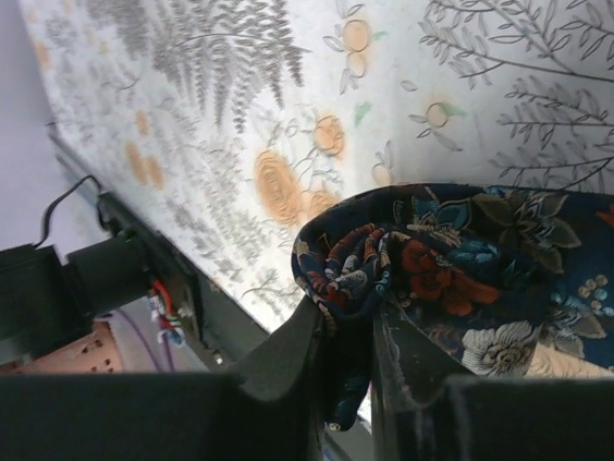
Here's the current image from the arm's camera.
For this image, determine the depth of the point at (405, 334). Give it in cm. 9.4 cm
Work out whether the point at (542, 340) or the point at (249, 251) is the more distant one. the point at (249, 251)
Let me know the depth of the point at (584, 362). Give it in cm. 13.4 cm
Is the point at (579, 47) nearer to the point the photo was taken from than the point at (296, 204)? yes
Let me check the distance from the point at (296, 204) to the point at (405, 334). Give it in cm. 14.8 cm
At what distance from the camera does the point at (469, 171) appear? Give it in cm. 14.7 cm
